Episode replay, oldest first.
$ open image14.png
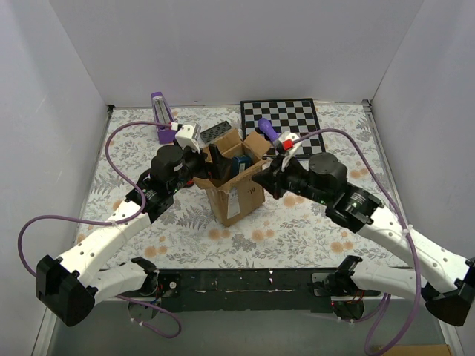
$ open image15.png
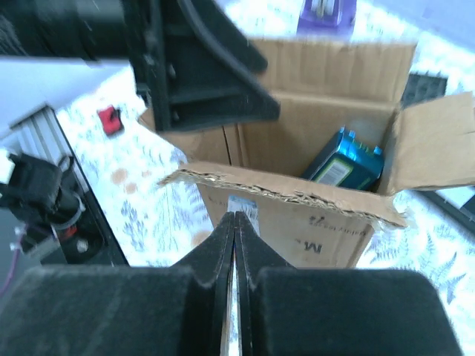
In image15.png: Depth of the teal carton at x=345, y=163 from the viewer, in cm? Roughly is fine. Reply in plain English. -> The z-distance from the camera to the teal carton at x=345, y=163 is 27 centimeters.
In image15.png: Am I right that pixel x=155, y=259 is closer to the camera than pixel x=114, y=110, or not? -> yes
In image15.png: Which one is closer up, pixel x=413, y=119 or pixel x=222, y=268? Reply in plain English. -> Checking pixel x=413, y=119 against pixel x=222, y=268, the one with less depth is pixel x=222, y=268.
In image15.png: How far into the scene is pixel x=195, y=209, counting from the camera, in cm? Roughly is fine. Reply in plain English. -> Along the camera's viewing axis, pixel x=195, y=209 is 48 centimeters out.
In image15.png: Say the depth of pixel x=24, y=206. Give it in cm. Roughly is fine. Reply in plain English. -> Looking through the camera, pixel x=24, y=206 is about 41 centimeters away.
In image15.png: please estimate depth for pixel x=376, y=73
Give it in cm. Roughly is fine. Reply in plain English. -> Pixel x=376, y=73 lies at roughly 24 centimeters from the camera.
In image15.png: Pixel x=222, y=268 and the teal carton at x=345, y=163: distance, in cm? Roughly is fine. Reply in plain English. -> In the real scene, pixel x=222, y=268 and the teal carton at x=345, y=163 are separated by 22 centimeters, point to point.
